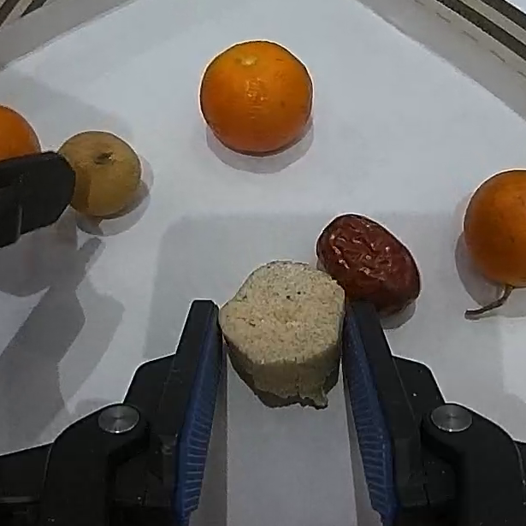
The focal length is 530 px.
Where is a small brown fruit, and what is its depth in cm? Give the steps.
Pixel: (103, 162)
Edges: (93, 131), (113, 216)
Apparent size = √((113 − 93)² + (216 − 131)²) = 87 px
True size ≈ 2.4 cm
Depth = focal length × true size / apparent size = 530 × 2.4 / 87 = 14.6 cm
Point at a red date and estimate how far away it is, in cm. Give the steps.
Pixel: (369, 263)
Edges: (329, 224), (408, 303)
Apparent size = √((408 − 329)² + (303 − 224)²) = 112 px
True size ≈ 2.8 cm
Depth = focal length × true size / apparent size = 530 × 2.8 / 112 = 13.2 cm
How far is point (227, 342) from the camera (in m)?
0.12
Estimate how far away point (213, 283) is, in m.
0.14
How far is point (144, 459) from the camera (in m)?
0.07
